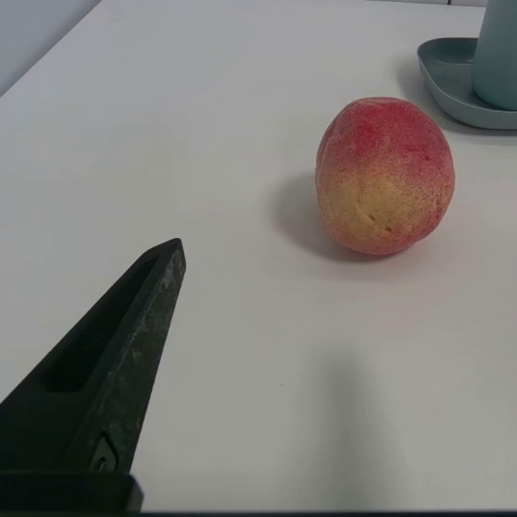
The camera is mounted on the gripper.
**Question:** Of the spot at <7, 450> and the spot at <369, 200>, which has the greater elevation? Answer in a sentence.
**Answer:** The one that's higher is the spot at <7, 450>.

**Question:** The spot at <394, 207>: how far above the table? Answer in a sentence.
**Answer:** Relative to the table, the height of the spot at <394, 207> is 4.0 centimeters.

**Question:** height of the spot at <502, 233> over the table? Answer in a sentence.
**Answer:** Relative to the table, the height of the spot at <502, 233> is 0.0 centimeters.

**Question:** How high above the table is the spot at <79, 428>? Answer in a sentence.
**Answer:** The spot at <79, 428> is 10.8 centimeters above the table.

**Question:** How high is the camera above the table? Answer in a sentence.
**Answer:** The camera is 17.4 centimeters above the table.

